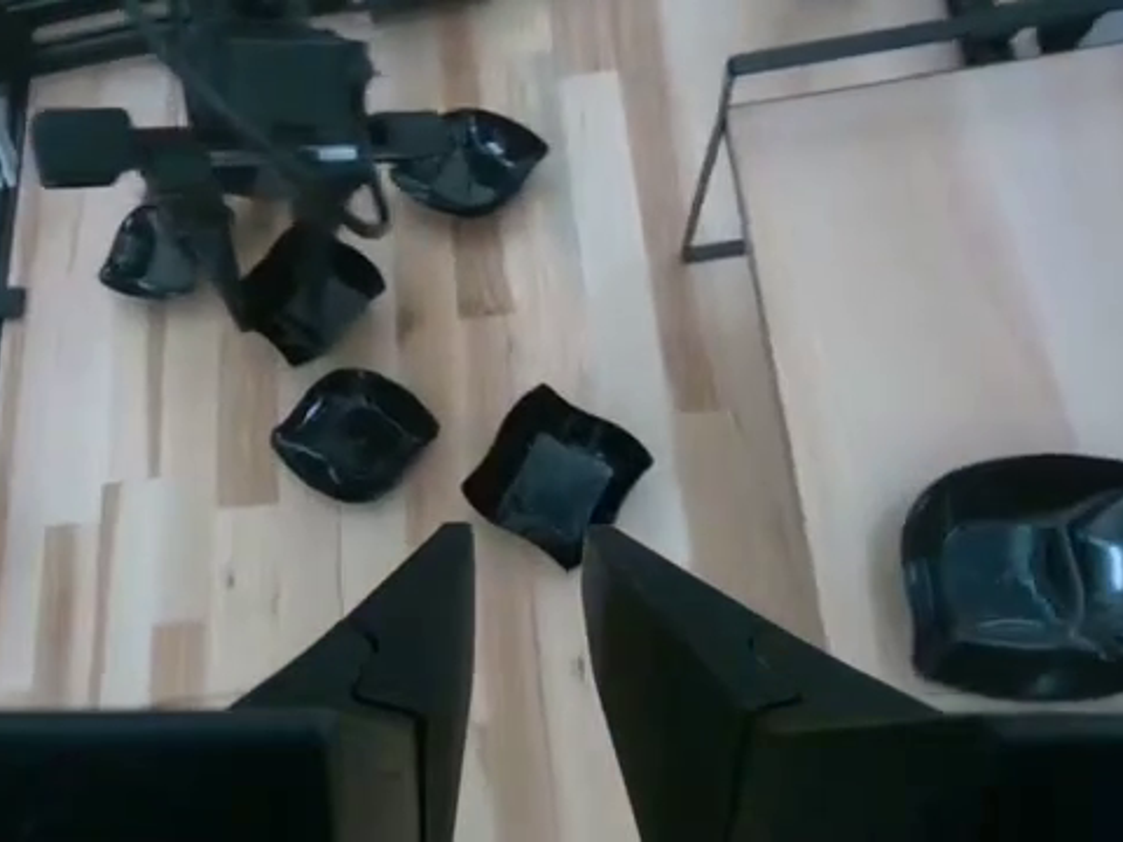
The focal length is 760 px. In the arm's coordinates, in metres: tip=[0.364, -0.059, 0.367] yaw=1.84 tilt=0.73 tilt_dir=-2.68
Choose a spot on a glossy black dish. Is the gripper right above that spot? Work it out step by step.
Glossy black dish: at (546, 487)
Where the gripper would land: (578, 668)
Offset right in the image ~ -0.013 m
Offset up in the image ~ 0.102 m
Image right, in the arm's axes = (cos(yaw), sin(yaw)) = (cos(1.84), sin(1.84)) = (-0.266, 0.964)
Image up, in the arm's axes = (-sin(yaw), cos(yaw)) = (-0.964, -0.266)
Move = offset right * image right + offset up * image up = -0.013 * (-0.266, 0.964) + 0.102 * (-0.964, -0.266) = (-0.095, -0.040) m
Goal = tip + move = (0.364, -0.059) + (-0.095, -0.040) = (0.269, -0.099) m
Length of the move = sqrt((-0.095)**2 + (-0.040)**2) = 0.103 m
Lined up (within 0.02 m)? 0.103 >= 0.02, so no
